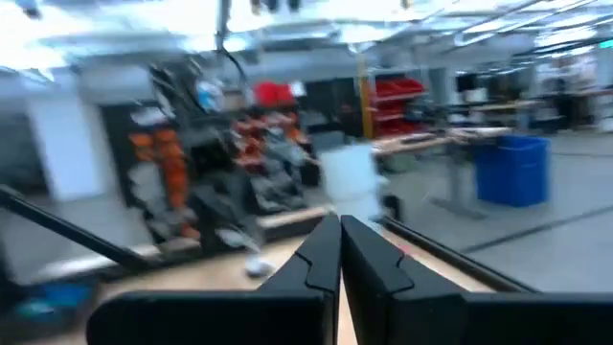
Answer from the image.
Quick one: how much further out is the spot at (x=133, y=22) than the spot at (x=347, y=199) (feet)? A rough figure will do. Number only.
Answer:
11
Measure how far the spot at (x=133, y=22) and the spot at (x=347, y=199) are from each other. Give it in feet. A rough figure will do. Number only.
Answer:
15
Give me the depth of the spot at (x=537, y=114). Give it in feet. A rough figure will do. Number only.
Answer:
17
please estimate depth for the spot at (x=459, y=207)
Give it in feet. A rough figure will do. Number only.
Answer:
10
